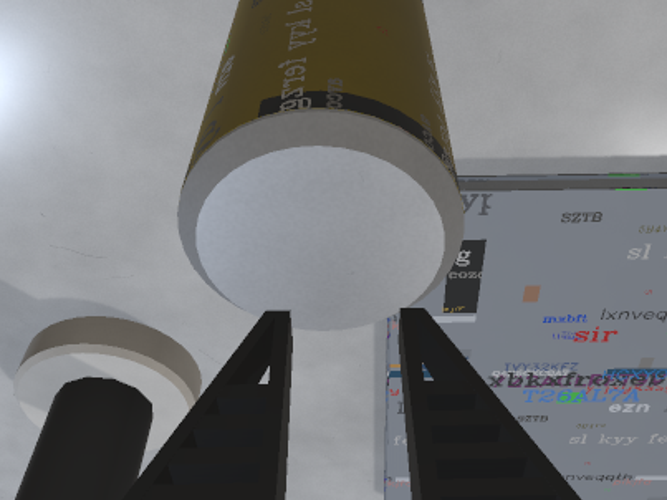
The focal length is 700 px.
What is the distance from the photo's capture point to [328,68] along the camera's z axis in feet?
0.404

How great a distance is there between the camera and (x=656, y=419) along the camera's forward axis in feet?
1.227

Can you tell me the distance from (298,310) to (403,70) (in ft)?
0.167

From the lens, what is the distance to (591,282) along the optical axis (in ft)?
1.004

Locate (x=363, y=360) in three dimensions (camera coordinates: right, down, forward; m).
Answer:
(0.015, 0.056, 0.361)

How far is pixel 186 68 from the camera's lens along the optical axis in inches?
9.89

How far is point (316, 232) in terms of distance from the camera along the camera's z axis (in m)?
0.125

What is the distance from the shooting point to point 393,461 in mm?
405

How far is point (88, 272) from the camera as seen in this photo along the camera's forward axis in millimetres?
322

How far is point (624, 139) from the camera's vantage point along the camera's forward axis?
268 mm

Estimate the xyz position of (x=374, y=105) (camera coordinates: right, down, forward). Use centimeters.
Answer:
(0.7, -2.4, 11.7)

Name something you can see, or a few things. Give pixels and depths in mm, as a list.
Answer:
- can [325,129]: 113 mm
- book [609,313]: 319 mm
